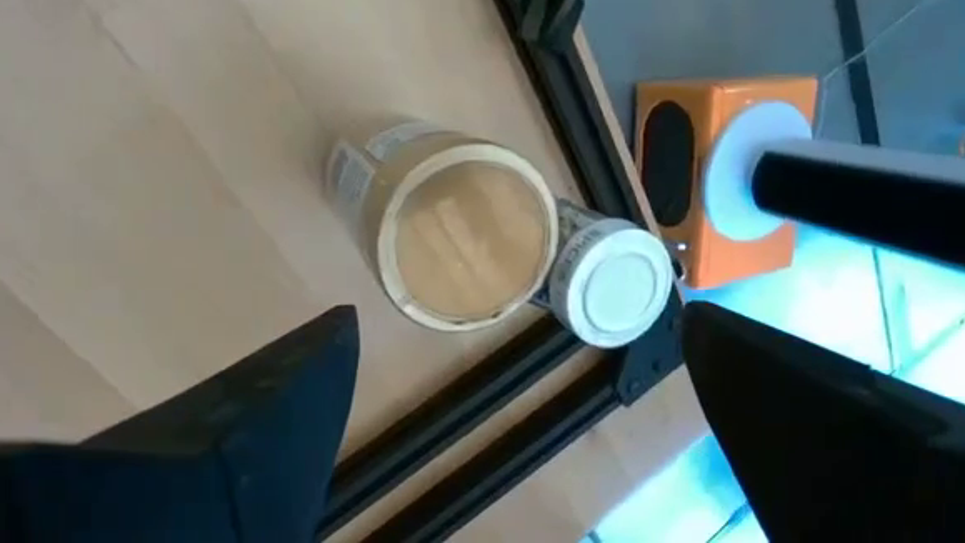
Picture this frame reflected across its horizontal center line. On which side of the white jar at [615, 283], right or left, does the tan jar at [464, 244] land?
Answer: Left
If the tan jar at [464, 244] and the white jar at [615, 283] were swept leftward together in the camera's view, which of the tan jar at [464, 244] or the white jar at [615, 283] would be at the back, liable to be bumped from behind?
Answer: The white jar
